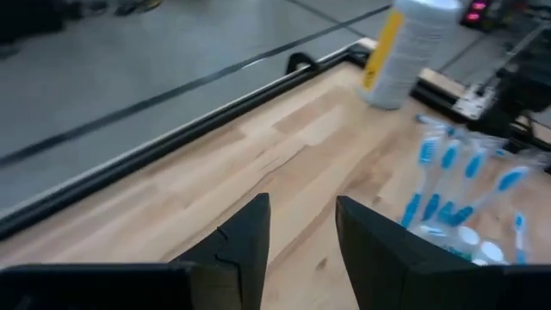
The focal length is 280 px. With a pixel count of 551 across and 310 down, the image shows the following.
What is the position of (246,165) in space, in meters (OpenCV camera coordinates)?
(-0.050, 0.013, 0.451)

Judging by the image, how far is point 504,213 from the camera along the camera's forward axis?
46.2 cm

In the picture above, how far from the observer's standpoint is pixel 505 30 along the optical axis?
3.383 m

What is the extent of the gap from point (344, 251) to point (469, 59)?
3.502 meters

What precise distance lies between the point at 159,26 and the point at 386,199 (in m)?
2.656

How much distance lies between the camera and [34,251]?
1.054 feet

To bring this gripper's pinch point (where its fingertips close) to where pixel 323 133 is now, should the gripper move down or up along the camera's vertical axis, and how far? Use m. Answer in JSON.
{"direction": "up", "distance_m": 0.064}

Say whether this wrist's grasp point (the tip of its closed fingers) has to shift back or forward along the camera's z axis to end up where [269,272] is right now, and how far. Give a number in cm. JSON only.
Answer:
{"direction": "forward", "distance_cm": 23.6}

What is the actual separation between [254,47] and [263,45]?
95mm

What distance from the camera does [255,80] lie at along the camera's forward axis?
84.00 inches

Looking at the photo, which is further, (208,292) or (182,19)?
(182,19)

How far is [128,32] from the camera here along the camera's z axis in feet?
7.620

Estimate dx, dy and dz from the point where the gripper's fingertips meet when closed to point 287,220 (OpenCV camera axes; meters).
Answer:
(0.004, 0.070, 0.288)

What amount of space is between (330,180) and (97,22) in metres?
2.765

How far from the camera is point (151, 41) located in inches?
89.70

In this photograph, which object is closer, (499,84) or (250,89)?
(499,84)

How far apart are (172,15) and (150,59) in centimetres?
76.1

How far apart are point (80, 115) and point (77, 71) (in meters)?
0.466

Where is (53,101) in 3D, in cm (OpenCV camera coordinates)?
(-138.8, -35.0, 170.7)

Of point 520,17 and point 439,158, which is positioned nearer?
point 439,158

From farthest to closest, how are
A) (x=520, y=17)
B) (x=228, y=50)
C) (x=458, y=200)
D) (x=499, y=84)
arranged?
1. (x=520, y=17)
2. (x=228, y=50)
3. (x=499, y=84)
4. (x=458, y=200)

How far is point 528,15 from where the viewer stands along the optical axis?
3151 millimetres

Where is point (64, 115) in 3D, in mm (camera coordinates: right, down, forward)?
(-1273, -249, 1642)

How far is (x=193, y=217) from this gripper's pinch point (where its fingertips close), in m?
0.304

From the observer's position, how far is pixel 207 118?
1.599ft

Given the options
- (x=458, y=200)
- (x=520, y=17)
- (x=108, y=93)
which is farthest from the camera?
(x=520, y=17)

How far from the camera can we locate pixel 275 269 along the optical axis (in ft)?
1.143
